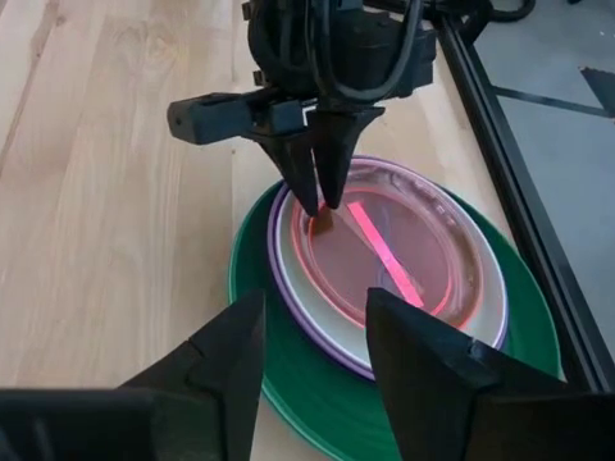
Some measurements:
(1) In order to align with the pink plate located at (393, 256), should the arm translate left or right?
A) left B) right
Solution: B
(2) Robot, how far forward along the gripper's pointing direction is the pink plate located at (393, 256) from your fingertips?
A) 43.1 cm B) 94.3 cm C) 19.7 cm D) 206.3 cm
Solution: C
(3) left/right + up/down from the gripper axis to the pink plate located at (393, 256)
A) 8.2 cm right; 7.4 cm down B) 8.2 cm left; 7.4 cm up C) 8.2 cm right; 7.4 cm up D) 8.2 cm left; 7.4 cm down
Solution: A
